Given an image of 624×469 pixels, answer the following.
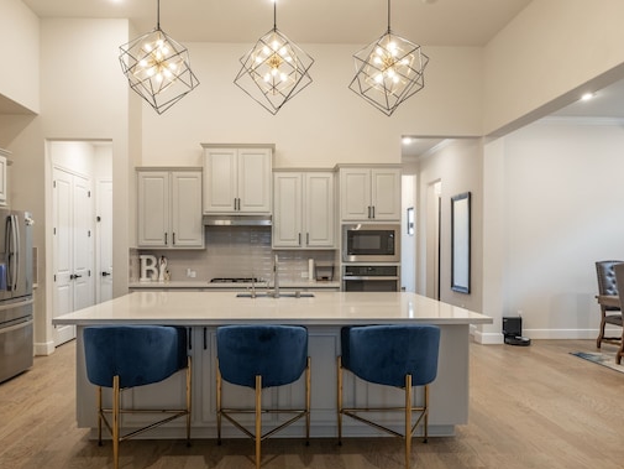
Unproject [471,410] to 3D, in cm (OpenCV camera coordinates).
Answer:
(122, 135, 356)

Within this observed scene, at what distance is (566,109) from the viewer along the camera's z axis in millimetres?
6132

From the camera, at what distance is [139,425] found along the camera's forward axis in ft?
9.26

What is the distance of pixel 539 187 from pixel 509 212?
0.54 m

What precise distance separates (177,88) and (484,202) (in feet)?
13.7

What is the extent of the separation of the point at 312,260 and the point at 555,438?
321 centimetres

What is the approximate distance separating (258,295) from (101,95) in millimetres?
3152

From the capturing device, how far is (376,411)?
290cm

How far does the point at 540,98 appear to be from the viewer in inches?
186

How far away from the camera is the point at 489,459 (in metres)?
2.74

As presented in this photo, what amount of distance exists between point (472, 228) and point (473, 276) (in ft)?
2.14

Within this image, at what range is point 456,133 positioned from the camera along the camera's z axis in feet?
19.8

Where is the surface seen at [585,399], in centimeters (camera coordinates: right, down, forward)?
(226, 137, 389)

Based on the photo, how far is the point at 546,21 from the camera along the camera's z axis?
4675 mm

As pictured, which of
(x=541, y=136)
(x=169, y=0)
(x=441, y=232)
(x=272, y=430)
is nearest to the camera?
(x=272, y=430)

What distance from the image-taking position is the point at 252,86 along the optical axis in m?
5.77

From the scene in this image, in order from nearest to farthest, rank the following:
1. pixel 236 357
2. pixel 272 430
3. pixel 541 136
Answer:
pixel 236 357 → pixel 272 430 → pixel 541 136

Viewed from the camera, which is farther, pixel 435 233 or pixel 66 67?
pixel 435 233

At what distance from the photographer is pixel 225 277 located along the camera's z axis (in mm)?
5663

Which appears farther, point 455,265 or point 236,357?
point 455,265

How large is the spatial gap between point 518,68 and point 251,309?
4.18 m

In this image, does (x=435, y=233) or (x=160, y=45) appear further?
(x=435, y=233)

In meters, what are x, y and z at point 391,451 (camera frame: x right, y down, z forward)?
(0.48, 1.33, 2.81)
